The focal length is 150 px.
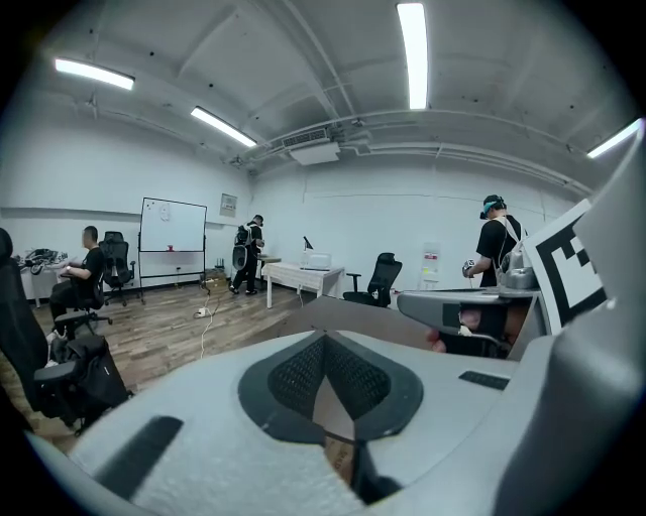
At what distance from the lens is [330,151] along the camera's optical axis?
2462 millimetres

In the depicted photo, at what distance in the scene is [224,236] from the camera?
11.301 feet

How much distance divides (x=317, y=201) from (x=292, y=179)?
943 mm

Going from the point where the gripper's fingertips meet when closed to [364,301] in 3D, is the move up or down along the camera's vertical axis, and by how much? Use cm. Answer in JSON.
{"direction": "down", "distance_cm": 56.8}

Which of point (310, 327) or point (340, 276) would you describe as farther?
point (340, 276)

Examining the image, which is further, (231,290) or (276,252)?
(276,252)

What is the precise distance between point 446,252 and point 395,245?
0.896 metres

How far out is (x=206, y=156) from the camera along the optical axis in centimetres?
259.3

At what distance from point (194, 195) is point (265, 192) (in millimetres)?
1751

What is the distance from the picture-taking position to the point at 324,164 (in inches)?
120.90

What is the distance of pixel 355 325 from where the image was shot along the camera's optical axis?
0.695 meters

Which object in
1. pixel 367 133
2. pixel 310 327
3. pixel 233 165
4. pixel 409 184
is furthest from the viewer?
pixel 233 165

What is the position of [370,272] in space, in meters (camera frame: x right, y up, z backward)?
(0.891, -0.321, -2.708)

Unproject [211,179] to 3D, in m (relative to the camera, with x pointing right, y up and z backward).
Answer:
(-2.559, 1.745, -2.855)

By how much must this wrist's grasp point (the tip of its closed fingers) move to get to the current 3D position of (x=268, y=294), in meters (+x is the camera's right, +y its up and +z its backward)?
(-0.878, -0.597, -2.260)

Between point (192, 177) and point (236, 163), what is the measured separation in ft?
3.816

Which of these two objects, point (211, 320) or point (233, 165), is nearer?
point (211, 320)

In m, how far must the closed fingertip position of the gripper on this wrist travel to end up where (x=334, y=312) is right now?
0.760

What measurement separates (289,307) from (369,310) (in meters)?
1.931

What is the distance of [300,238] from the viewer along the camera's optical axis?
3.328m

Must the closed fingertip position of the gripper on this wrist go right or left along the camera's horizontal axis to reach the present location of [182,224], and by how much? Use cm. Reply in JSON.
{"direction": "left", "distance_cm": 253.9}

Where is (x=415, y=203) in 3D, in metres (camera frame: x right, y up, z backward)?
(1.625, 0.914, -2.349)

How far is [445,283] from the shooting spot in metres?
2.141

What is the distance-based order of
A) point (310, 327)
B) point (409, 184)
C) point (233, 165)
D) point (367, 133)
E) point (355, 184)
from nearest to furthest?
point (310, 327), point (367, 133), point (409, 184), point (355, 184), point (233, 165)

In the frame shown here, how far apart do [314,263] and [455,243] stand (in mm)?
2355

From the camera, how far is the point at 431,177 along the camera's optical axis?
2201mm

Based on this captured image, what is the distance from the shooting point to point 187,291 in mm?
2387
